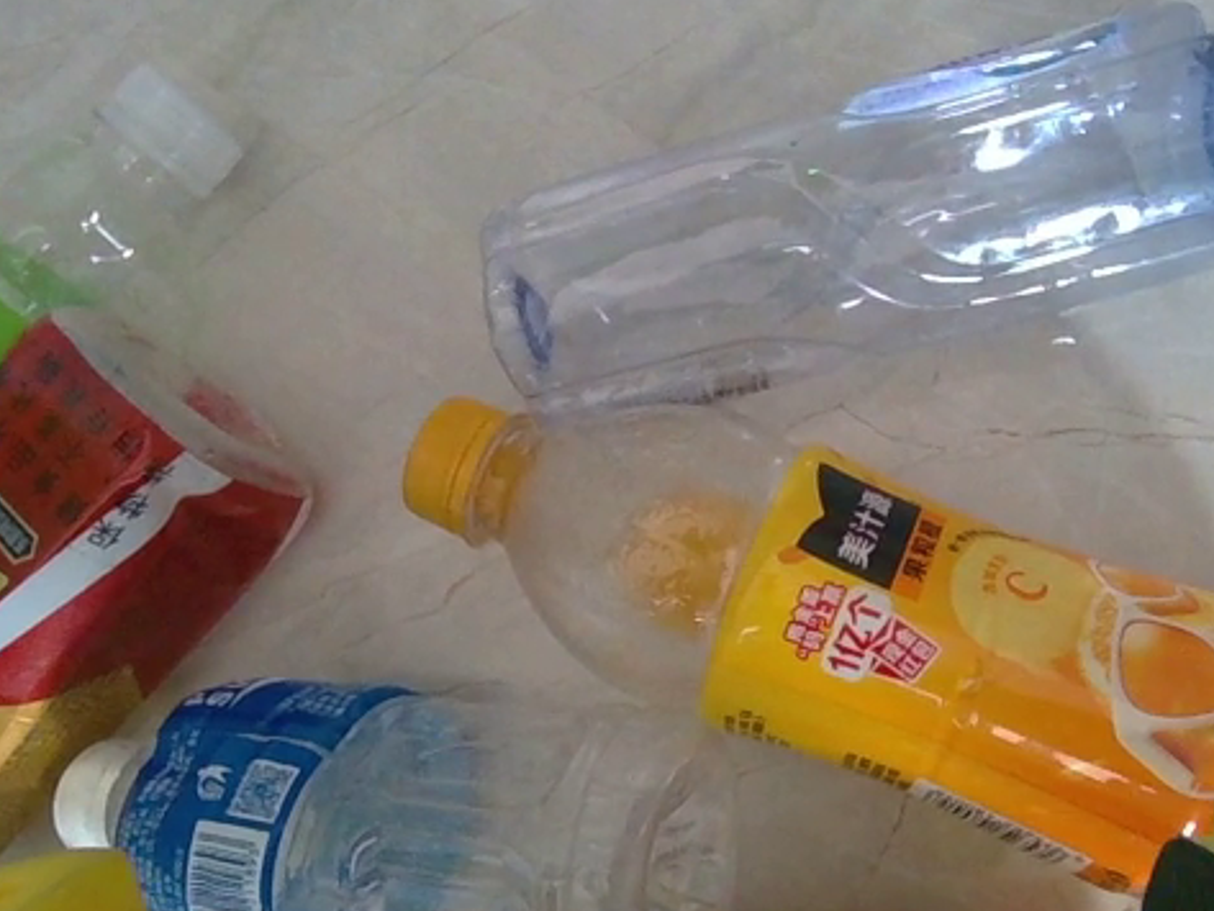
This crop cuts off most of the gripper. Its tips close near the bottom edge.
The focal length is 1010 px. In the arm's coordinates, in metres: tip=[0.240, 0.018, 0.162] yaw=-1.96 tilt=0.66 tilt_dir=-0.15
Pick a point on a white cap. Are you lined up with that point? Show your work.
White cap: at (152, 109)
Going straight down, the gripper lands at: (756, 773)
Gap right in the picture ≈ -0.141 m
Gap up in the picture ≈ 0.165 m
Picture right, in the arm's axes = (cos(yaw), sin(yaw)) = (cos(-1.96), sin(-1.96)) = (-0.379, -0.925)
Picture up, in the arm's axes = (-sin(yaw), cos(yaw)) = (0.925, -0.379)
Move = gap right * picture right + gap up * picture up = -0.141 * (-0.379, -0.925) + 0.165 * (0.925, -0.379) = (0.206, 0.068) m
New position = tip + move = (0.240, 0.018) + (0.206, 0.068) = (0.446, 0.086) m
Length of the move = sqrt(0.206^2 + 0.068^2) = 0.217 m
Lined up (within 0.02 m)? 0.217 >= 0.02, so no
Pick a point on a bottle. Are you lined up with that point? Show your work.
Bottle: at (1068, 168)
Going straight down, the gripper lands at: (756, 773)
Gap right in the picture ≈ 0.071 m
Gap up in the picture ≈ 0.123 m
Picture right, in the arm's axes = (cos(yaw), sin(yaw)) = (cos(-1.96), sin(-1.96)) = (-0.379, -0.925)
Picture up, in the arm's axes = (-sin(yaw), cos(yaw)) = (0.925, -0.379)
Move = gap right * picture right + gap up * picture up = 0.071 * (-0.379, -0.925) + 0.123 * (0.925, -0.379) = (0.087, -0.112) m
New position = tip + move = (0.240, 0.018) + (0.087, -0.112) = (0.327, -0.094) m
Length of the move = sqrt(0.087^2 + (-0.112)^2) = 0.142 m
Lined up (within 0.02 m)? 0.142 >= 0.02, so no
